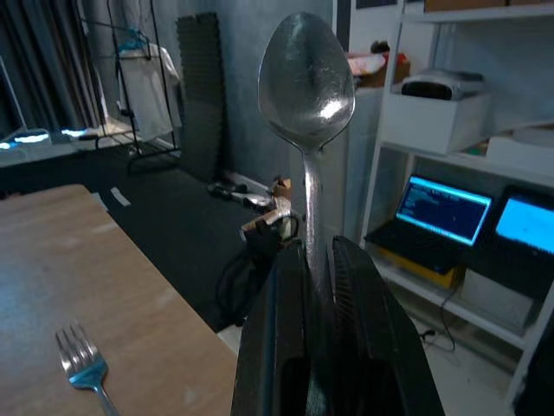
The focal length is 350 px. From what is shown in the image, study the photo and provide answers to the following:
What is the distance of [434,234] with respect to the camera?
1.095 metres

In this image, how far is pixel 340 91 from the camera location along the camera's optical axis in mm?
131

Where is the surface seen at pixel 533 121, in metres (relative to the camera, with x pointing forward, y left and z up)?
(0.951, -0.697, 0.222)

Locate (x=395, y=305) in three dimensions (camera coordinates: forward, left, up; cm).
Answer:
(7.6, -2.5, -2.2)

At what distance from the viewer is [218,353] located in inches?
10.95

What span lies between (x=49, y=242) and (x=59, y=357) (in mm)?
217

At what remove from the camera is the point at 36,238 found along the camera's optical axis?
1.508ft

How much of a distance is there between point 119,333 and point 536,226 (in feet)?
3.497

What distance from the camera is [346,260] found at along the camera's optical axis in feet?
0.280

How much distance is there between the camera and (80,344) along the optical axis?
0.293m

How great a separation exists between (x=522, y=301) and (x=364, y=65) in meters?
0.783

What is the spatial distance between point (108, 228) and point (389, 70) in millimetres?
851

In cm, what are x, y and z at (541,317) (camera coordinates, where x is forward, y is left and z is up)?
(81.6, -61.6, -26.6)

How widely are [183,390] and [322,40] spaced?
0.242 meters

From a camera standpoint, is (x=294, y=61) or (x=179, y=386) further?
(x=179, y=386)

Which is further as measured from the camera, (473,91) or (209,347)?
(473,91)

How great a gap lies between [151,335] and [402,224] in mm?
1013

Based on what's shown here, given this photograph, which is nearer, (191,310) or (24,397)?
(24,397)

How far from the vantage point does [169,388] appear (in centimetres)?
25.1

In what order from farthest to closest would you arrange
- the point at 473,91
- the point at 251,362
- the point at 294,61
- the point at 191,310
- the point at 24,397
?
the point at 473,91 → the point at 191,310 → the point at 24,397 → the point at 294,61 → the point at 251,362

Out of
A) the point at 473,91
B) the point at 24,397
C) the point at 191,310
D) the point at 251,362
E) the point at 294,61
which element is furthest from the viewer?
the point at 473,91

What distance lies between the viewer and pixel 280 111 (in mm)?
132

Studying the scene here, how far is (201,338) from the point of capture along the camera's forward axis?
29.3 cm
